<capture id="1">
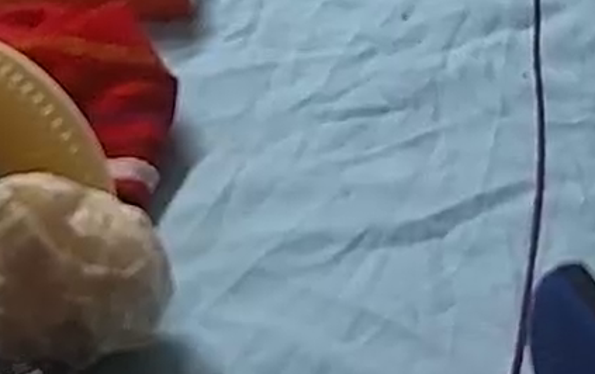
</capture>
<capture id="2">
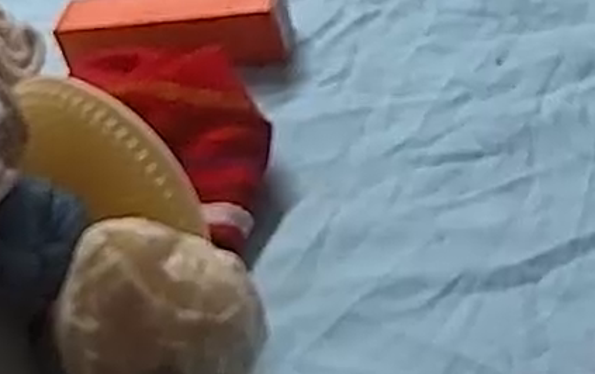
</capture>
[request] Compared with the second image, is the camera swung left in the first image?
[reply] No.
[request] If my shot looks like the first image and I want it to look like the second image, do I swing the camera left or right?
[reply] Left.
